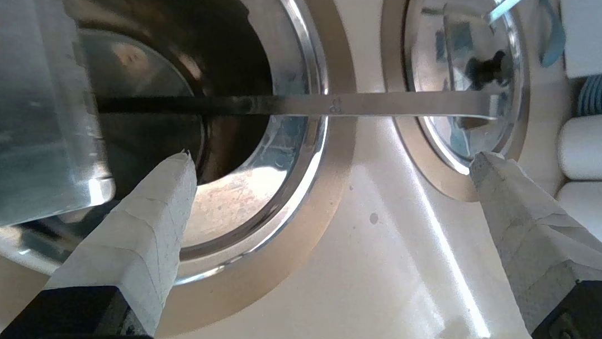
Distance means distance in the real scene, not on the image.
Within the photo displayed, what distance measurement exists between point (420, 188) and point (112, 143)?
283mm

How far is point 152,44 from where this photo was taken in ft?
0.761

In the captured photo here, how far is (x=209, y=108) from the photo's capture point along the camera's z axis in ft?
0.763

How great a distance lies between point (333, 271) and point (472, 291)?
0.221 m

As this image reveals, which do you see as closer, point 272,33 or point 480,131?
point 272,33

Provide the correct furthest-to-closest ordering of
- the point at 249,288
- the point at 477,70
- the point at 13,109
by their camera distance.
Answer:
1. the point at 477,70
2. the point at 249,288
3. the point at 13,109

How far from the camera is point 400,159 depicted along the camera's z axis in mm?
356

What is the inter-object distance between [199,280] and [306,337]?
0.103 metres

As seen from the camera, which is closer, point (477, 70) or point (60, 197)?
point (60, 197)

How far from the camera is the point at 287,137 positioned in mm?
277

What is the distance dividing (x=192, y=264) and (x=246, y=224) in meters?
0.046

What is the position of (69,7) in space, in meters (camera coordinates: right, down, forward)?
(-0.125, -0.087, 0.199)

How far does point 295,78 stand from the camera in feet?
0.931

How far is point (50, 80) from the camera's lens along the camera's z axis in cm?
18.4

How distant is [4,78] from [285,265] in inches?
7.71

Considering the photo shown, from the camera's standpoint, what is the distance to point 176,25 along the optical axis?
0.779ft

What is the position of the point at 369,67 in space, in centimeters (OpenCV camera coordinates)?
(6.3, -9.2, 33.5)

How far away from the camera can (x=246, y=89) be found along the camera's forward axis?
0.265 meters

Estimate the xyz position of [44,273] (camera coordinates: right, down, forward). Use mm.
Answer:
(-131, 53, 183)

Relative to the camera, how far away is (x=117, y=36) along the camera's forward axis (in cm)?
22.0

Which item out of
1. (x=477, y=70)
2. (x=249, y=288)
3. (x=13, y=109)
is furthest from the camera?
(x=477, y=70)

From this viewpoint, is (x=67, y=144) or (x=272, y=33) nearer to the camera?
(x=67, y=144)

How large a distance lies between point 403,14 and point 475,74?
0.124m
